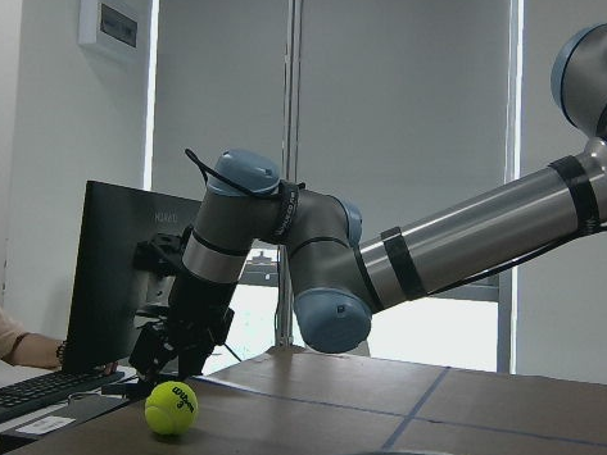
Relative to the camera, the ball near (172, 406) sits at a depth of 780 mm.
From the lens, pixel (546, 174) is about 561 mm away.
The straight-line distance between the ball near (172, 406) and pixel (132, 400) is 349 mm.
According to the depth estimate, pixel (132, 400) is 1090 mm from the camera.
